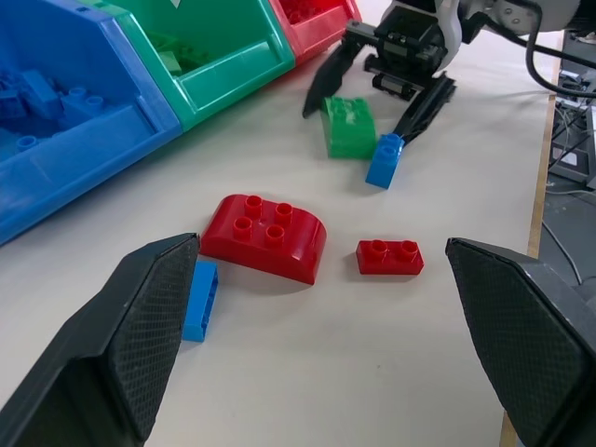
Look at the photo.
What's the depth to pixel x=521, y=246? ~0.211 metres
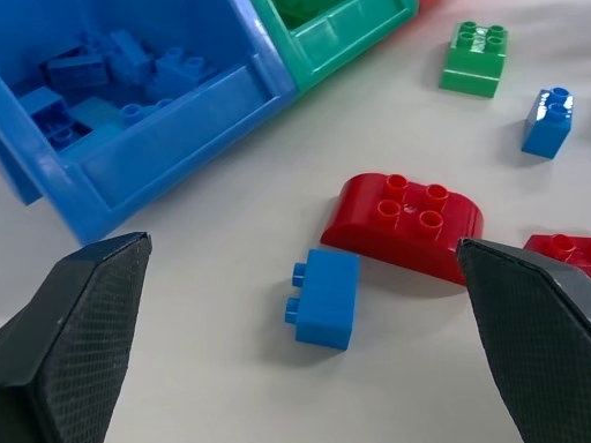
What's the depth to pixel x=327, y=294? ~0.164 metres
